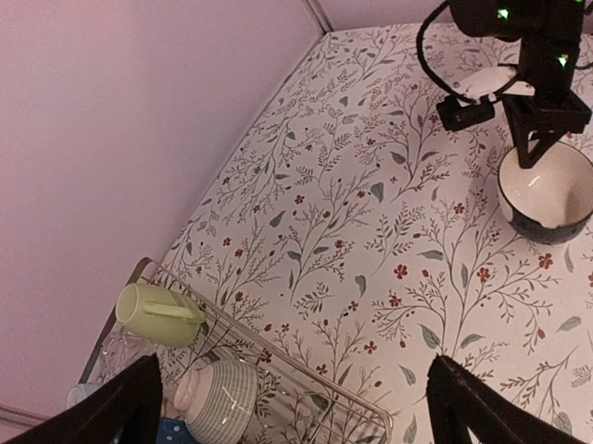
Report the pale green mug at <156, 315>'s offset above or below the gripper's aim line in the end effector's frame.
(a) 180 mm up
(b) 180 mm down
b
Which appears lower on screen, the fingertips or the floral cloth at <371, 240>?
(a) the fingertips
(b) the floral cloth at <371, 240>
a
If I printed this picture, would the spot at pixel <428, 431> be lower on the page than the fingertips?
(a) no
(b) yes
b
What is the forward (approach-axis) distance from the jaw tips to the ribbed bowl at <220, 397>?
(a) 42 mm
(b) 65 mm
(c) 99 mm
c
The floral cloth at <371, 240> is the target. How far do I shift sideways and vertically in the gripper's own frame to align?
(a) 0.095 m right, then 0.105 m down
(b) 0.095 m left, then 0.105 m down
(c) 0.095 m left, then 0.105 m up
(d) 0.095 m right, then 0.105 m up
a
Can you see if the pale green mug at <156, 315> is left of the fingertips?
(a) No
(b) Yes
b
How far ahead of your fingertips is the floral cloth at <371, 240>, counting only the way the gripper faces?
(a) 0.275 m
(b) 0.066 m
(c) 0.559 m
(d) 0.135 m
a
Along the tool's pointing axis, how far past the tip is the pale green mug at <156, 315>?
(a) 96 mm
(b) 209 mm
b
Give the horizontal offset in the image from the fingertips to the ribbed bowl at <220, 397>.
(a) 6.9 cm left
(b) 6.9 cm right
a
